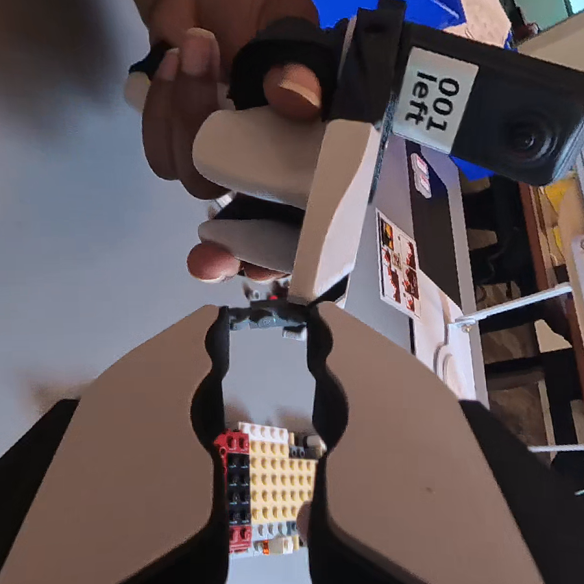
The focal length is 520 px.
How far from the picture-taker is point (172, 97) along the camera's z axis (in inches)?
8.06

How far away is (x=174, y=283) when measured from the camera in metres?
0.27

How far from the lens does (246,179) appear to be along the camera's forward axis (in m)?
0.16

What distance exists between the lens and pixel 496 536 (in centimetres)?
6.8

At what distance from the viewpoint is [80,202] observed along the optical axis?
235 millimetres

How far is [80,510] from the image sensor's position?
0.07m

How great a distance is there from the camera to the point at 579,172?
482mm

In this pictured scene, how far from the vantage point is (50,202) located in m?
0.22

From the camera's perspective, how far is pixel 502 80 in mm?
226
